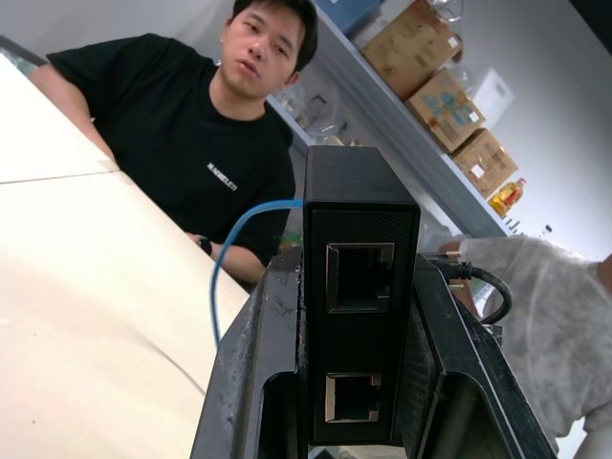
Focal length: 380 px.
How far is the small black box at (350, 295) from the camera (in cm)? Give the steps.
Physical size: about 2.0 cm
Edges: (304, 295), (409, 295)
Size in the image = 409 - 304 = 105 px
Depth = focal length * physical size / size in the image = 380 * 2.0 / 105 = 7.2 cm
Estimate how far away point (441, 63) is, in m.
1.489
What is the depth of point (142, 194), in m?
0.753
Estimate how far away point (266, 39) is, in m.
0.760
